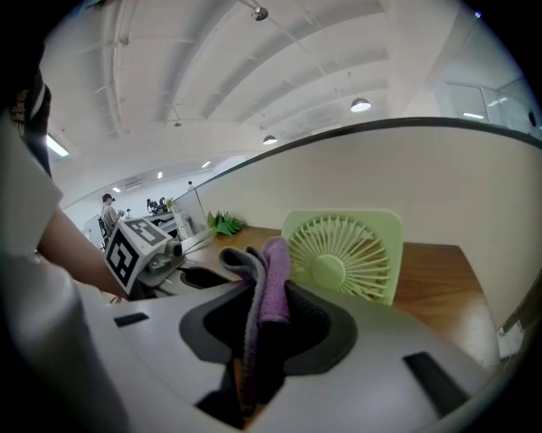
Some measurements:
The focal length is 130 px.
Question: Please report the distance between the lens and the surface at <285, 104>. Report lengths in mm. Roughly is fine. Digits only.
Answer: 3436

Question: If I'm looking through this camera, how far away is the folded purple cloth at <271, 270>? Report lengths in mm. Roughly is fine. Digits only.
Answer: 102

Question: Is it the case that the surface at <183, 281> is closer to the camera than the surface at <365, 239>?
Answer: nope

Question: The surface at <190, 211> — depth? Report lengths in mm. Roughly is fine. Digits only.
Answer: 1171

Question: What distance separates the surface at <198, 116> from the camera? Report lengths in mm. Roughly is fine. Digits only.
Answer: 3036

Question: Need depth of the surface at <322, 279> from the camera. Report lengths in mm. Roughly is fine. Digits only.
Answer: 121

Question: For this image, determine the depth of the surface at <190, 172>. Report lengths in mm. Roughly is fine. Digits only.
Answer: 4587

